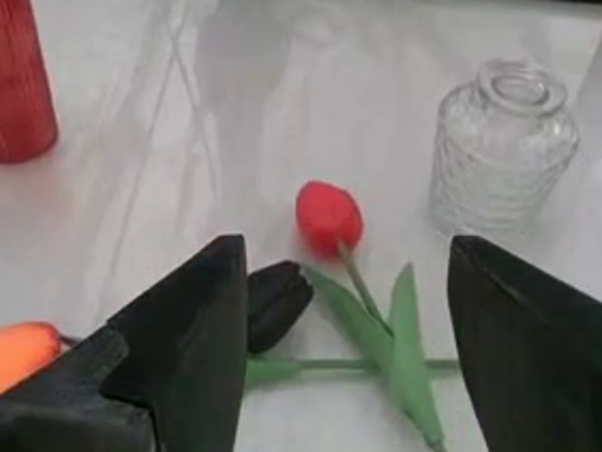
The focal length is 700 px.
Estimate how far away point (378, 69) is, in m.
0.522
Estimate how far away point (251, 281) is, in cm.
33.4
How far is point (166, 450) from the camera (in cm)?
6.1
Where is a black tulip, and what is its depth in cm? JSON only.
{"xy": [275, 285], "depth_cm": 32.9}
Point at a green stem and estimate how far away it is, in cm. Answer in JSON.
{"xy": [438, 446], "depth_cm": 30.2}
